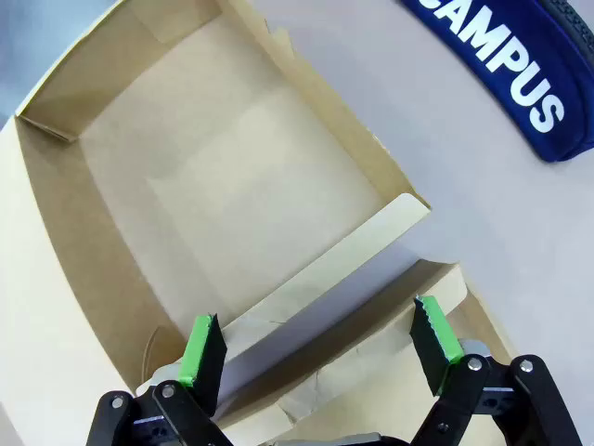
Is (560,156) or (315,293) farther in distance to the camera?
(560,156)

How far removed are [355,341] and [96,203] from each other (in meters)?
0.237

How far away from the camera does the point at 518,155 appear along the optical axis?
0.738ft

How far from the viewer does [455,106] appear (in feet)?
0.766

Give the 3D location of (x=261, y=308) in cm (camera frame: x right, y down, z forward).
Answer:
(-1.6, 3.7, 15.1)

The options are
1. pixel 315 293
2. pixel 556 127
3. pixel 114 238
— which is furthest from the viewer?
pixel 114 238

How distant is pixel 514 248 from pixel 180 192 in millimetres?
267

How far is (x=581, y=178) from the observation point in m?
0.216

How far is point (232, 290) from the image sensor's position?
0.811 ft

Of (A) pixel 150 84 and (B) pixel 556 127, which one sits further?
(A) pixel 150 84

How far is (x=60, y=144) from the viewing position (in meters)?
0.245

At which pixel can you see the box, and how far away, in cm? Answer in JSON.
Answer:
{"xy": [231, 186], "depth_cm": 25.1}

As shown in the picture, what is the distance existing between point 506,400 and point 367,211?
17.0 centimetres

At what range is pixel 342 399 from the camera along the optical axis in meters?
0.232

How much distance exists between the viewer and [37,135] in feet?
0.691

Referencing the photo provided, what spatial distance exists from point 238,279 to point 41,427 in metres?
0.204

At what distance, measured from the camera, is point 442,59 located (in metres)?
0.236

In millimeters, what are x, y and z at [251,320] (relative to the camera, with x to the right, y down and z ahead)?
(-21, 43, 151)
